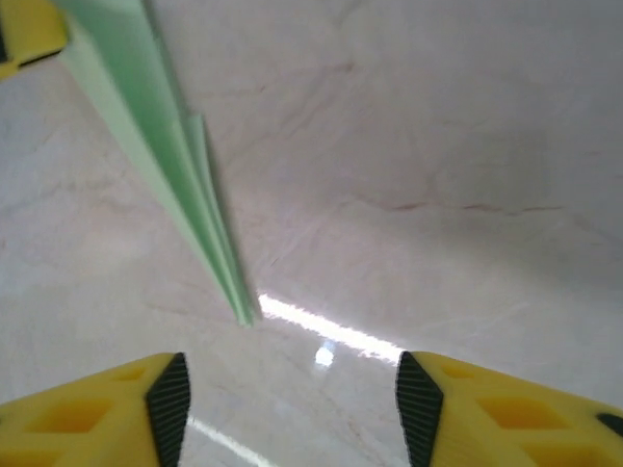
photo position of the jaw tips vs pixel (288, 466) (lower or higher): higher
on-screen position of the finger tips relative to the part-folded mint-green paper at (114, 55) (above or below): below
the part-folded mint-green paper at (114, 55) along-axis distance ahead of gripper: 14.1 cm
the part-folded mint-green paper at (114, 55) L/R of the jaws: left
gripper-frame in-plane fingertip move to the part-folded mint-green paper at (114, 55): left 8.4 cm and up 5.7 cm
